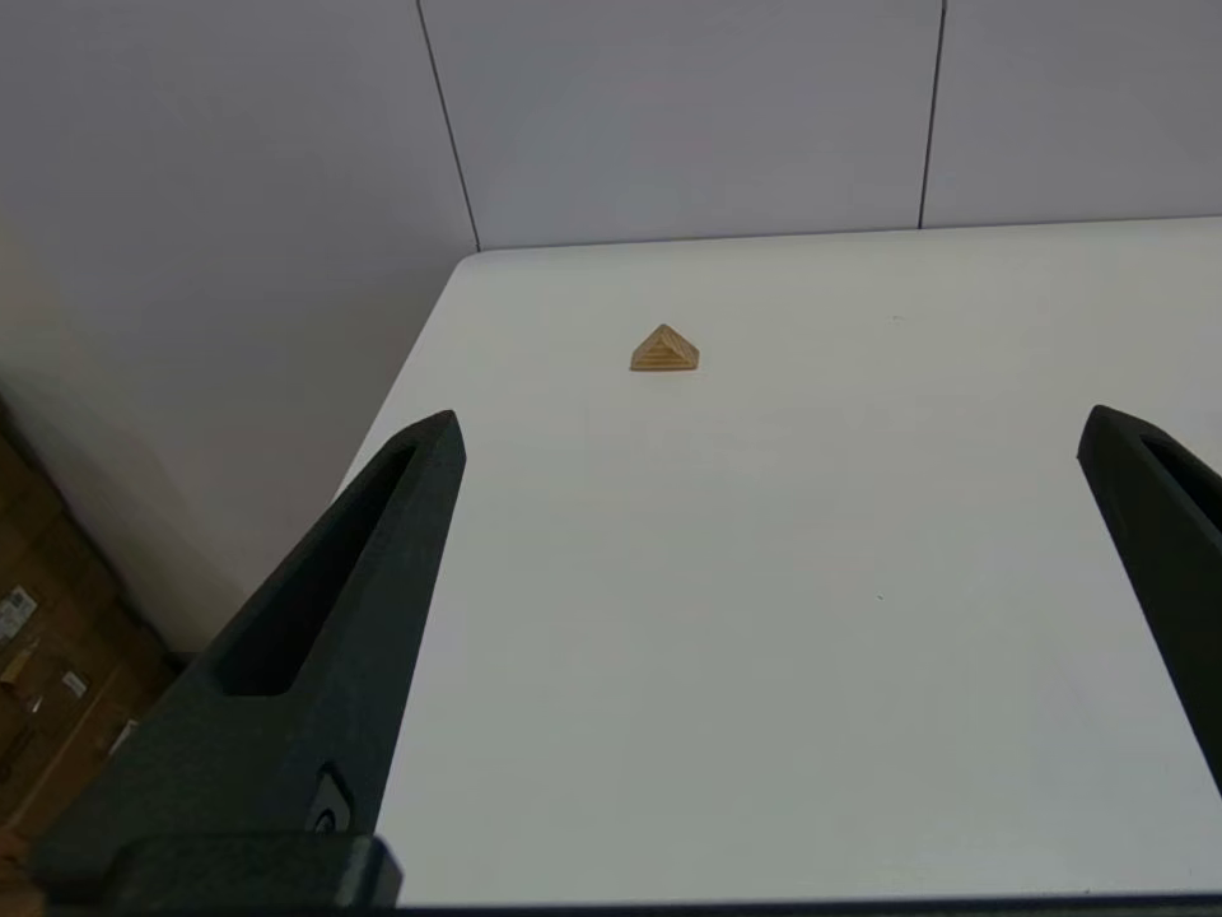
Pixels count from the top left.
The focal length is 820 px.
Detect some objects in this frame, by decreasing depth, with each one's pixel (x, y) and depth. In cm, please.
1. brown cardboard box: [119, 706]; 113.0 cm
2. triangular wooden block: [665, 349]; 57.3 cm

